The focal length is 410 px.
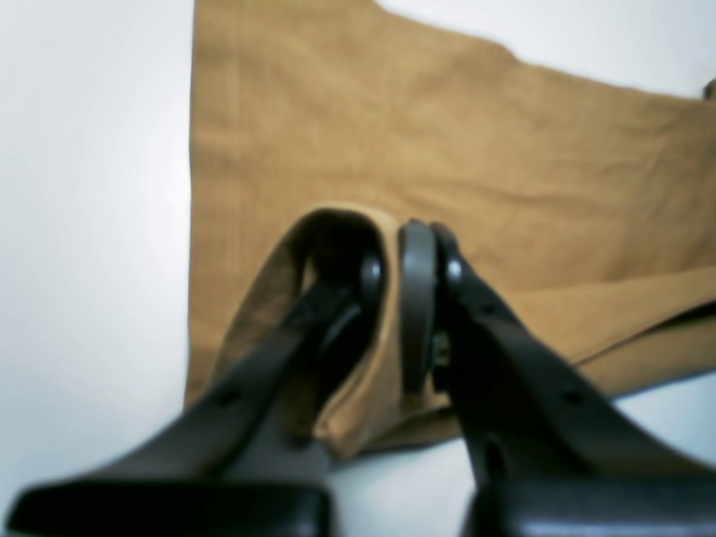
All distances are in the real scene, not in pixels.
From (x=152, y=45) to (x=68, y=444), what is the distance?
18.4cm

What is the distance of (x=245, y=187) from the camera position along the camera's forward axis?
0.210m

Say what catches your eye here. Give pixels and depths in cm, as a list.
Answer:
- plain tan-brown short-sleeved cotton T-shirt (516, 172): 26.0 cm
- white bench (46, 223): 18.5 cm

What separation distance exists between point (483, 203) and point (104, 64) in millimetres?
210

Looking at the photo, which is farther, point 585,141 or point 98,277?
point 585,141

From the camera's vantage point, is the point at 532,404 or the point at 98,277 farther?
the point at 98,277

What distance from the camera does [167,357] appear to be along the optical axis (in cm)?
18.5

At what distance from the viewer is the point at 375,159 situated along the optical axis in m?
0.234

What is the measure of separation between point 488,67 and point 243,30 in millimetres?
155

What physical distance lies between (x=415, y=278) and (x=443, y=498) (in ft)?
0.508

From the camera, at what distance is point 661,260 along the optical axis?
11.12 inches

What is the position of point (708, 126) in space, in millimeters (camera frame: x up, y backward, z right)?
(125, -321, 307)

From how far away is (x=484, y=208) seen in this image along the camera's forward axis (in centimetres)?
24.8

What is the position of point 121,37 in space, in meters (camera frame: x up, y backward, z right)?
(0.111, -0.209, -0.113)

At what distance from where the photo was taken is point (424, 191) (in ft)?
0.783

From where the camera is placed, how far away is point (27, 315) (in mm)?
176

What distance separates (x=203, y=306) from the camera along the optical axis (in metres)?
0.193

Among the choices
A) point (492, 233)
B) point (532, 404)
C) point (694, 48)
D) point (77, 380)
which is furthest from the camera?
point (694, 48)
